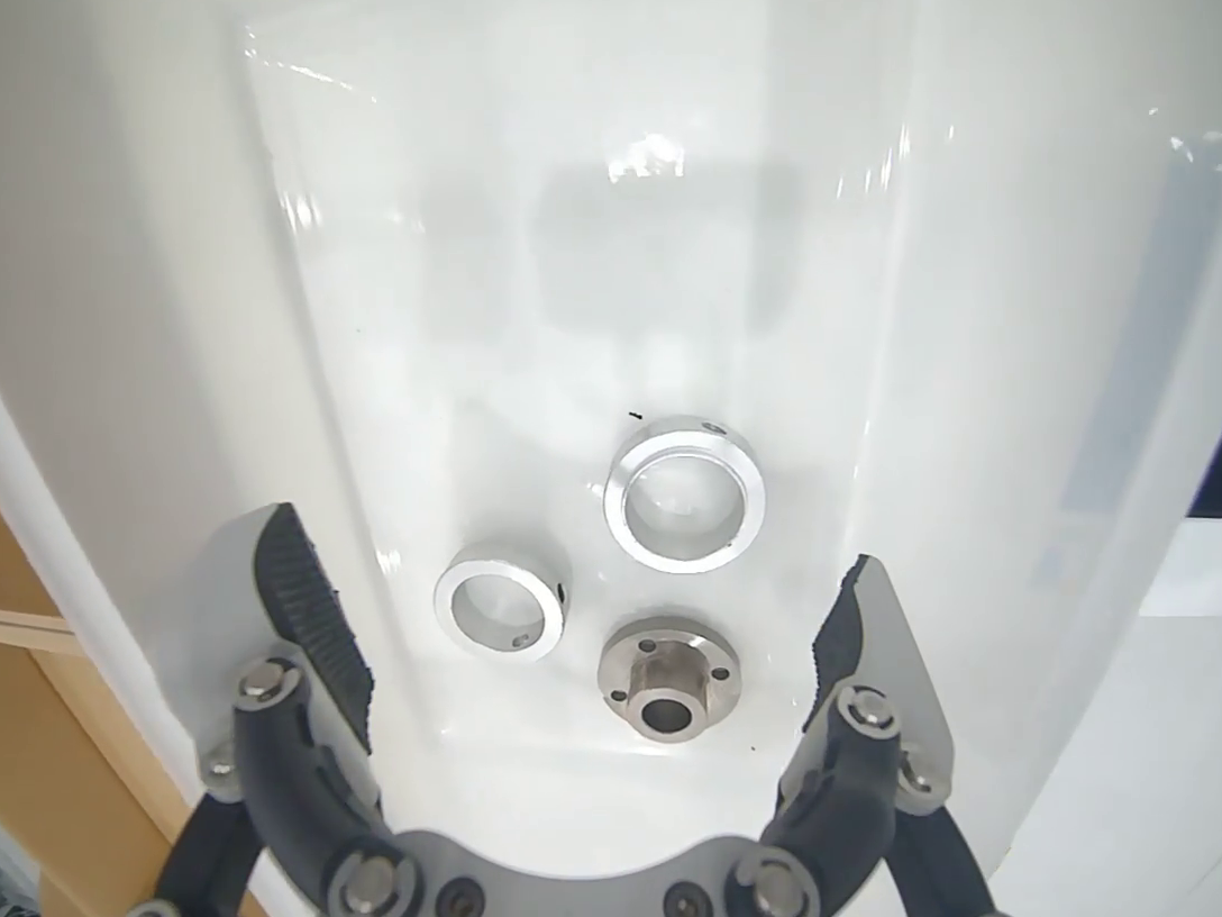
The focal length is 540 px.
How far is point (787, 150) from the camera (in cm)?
13.0
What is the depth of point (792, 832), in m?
0.07
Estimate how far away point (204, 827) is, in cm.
7.3
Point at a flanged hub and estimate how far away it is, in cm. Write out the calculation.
Pixel: (660, 673)
Edge pixels: (636, 622), (703, 731)
Size in pixels = √((703 − 636)² + (731 − 622)²) = 128 px
Physical size ≈ 4.7 cm
Distance from the camera = focal length × physical size / size in pixels = 540 × 4.7 / 128 = 19.8 cm
